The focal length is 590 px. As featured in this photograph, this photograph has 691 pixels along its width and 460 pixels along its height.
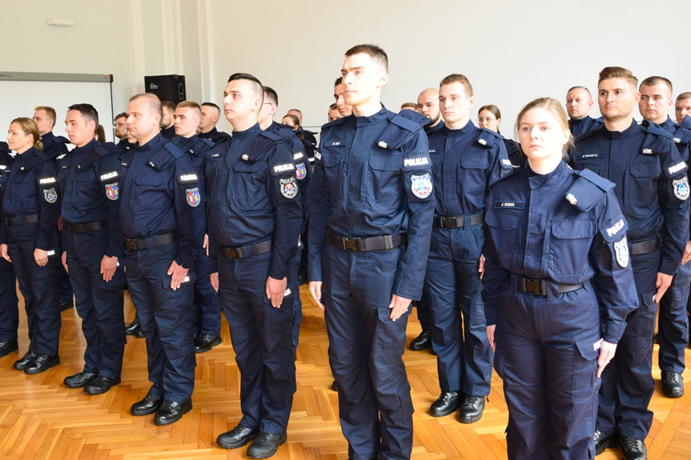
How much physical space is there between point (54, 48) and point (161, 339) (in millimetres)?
7677

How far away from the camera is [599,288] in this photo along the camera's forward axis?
192 cm

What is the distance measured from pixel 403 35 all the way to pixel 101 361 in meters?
5.38

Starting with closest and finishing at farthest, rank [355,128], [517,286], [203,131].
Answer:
[517,286] → [355,128] → [203,131]

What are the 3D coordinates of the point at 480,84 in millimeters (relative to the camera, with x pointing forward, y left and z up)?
(6699, -1534, 1652)

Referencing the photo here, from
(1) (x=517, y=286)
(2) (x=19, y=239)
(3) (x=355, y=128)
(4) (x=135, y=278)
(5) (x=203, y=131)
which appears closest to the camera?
(1) (x=517, y=286)

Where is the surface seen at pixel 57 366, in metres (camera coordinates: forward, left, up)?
(3.84, 1.87, -0.89)

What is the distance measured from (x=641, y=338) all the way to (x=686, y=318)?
0.96m

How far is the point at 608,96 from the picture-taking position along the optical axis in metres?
2.54

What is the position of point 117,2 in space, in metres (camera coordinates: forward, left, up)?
(9.24, 3.57, 3.57)

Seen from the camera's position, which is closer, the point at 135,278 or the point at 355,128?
the point at 355,128

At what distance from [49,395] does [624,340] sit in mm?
3070

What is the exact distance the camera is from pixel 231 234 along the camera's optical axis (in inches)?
102

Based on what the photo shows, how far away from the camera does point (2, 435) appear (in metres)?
2.94

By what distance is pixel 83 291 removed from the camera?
3.54 m

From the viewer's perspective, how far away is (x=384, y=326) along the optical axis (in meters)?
2.26

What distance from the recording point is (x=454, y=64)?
22.7 ft

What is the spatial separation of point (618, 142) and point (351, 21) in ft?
19.1

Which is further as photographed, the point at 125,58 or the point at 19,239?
the point at 125,58

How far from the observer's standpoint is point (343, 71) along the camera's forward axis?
2.22 metres

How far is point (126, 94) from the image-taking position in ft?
31.1

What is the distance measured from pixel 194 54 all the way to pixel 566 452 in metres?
8.64
